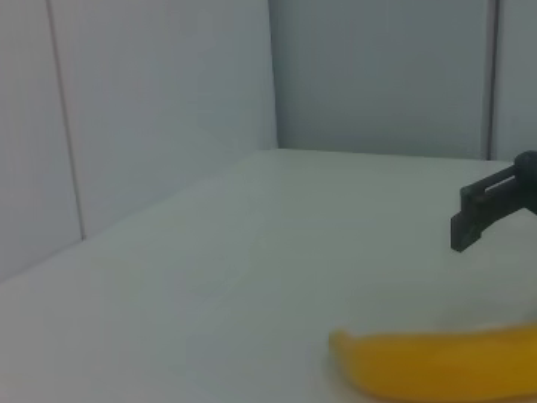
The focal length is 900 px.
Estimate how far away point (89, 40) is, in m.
0.745
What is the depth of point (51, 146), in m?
0.721
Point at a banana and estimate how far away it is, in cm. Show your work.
Position in the image: (497, 365)
Edges: (495, 330), (500, 400)
Span in pixels = sqrt((500 - 495)^2 + (400 - 330)^2) = 70 px
Real span ≈ 3.7 cm
Depth = focal length * real span / span in pixels = 900 * 3.7 / 70 = 47.6 cm
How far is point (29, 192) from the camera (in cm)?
70.5
